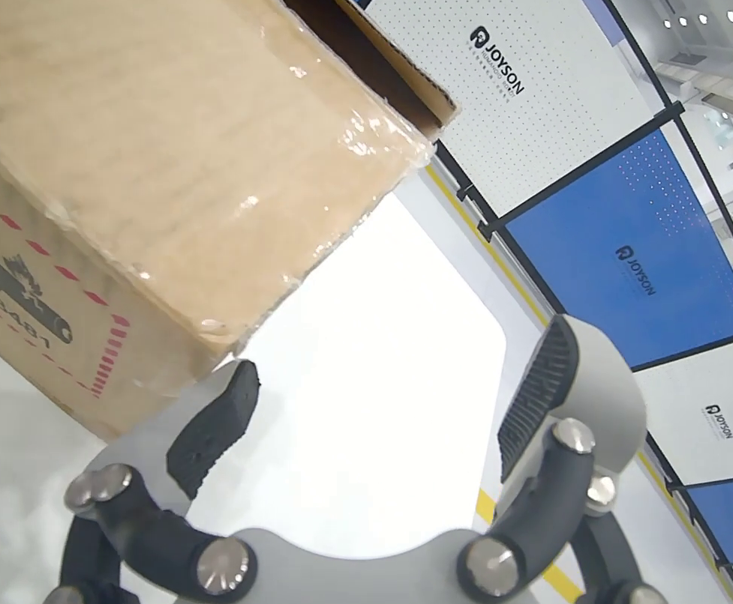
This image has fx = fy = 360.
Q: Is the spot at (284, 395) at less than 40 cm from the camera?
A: Yes.
